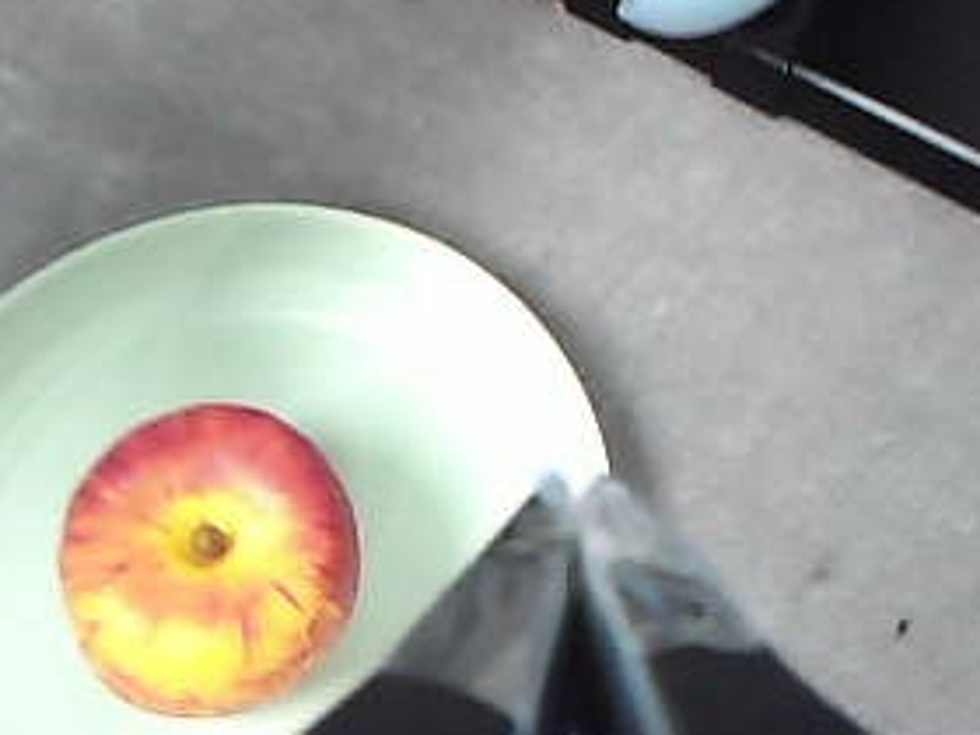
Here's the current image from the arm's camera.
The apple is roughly 6.5 centimeters across.
